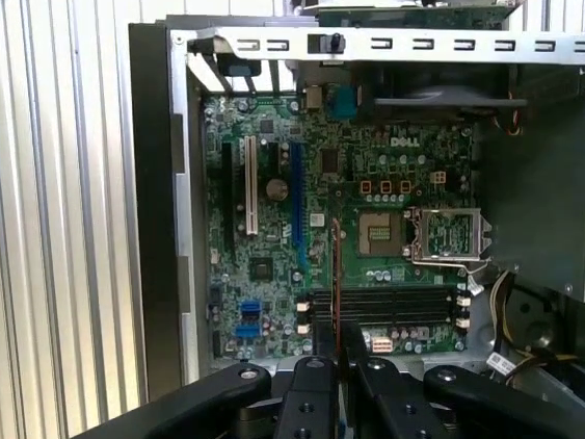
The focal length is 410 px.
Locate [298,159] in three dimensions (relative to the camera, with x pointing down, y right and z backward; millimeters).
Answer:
(-53, 6, -363)

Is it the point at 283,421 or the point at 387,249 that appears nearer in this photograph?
the point at 283,421

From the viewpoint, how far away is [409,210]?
0.38m

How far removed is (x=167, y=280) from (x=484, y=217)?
285mm

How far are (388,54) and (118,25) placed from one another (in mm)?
274

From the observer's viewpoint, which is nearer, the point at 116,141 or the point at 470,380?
the point at 470,380

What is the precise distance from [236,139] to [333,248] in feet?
0.43

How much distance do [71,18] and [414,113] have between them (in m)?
0.31

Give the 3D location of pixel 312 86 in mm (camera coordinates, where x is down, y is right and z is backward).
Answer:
(-110, 17, -341)

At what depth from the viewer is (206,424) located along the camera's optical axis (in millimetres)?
96

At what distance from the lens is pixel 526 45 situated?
211 mm

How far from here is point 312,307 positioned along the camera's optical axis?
373 mm

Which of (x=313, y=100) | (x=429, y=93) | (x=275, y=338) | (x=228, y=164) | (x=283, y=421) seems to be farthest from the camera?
(x=275, y=338)

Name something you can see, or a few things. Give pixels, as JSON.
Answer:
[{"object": "ram", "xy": [337, 270]}]

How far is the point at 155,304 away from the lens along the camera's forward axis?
22.3 cm

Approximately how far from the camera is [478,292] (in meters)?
0.39

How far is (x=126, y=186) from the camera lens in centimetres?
38.7

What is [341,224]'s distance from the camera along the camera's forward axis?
37.9 centimetres
